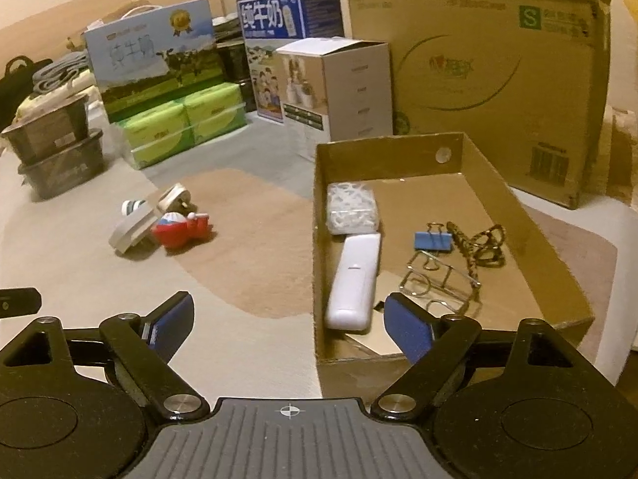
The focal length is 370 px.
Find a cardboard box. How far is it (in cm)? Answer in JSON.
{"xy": [334, 95], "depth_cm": 48.9}
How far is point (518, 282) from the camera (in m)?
0.307
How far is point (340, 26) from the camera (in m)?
0.600
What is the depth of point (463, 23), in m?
0.390
